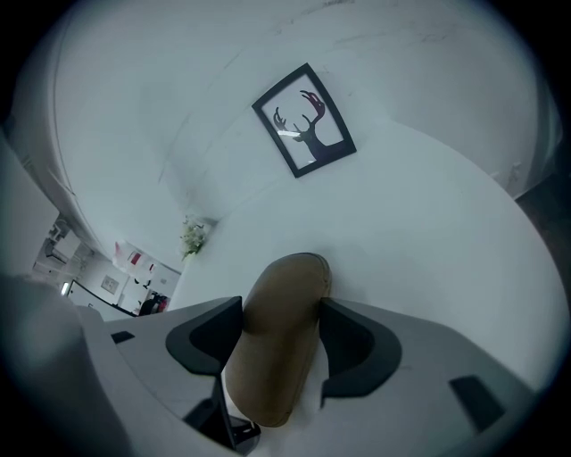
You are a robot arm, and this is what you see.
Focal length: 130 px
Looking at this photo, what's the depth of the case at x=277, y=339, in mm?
It's about 71 millimeters away.
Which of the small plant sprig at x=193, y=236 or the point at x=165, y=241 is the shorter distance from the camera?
Looks like the small plant sprig at x=193, y=236.
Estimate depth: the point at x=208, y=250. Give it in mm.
437 millimeters.
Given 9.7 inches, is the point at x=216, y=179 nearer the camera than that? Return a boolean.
False
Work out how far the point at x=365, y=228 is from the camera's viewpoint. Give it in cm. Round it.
14 centimeters or so.
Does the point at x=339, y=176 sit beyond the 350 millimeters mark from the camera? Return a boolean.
False
